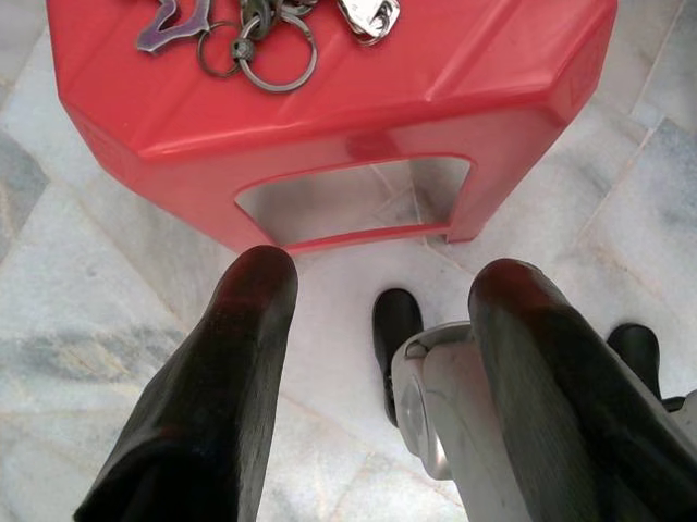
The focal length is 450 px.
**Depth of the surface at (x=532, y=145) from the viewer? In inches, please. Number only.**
10.4

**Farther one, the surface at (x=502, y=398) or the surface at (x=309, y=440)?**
surface at (x=309, y=440)

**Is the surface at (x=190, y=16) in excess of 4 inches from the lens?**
yes

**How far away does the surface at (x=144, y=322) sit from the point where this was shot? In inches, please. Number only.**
25.9

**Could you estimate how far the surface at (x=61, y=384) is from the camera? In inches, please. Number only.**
26.2

